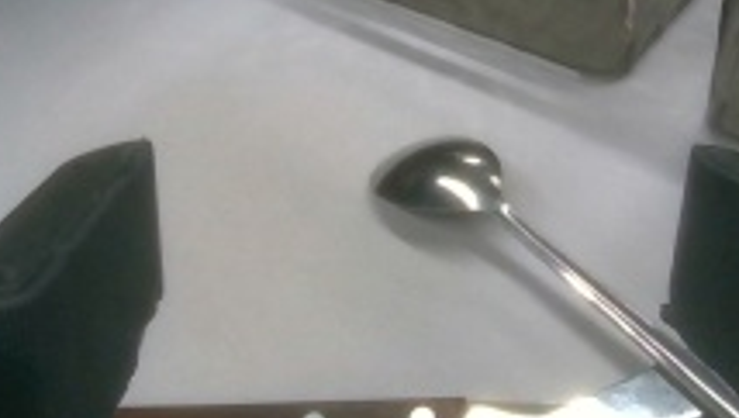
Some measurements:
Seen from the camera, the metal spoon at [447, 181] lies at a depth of 9.2 inches.
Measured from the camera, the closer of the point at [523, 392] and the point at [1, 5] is the point at [523, 392].
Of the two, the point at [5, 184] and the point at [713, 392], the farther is the point at [5, 184].
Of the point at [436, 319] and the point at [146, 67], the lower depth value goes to the point at [436, 319].
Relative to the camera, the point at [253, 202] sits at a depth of 10.0 inches.
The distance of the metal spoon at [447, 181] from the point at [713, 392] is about 3.6 inches.
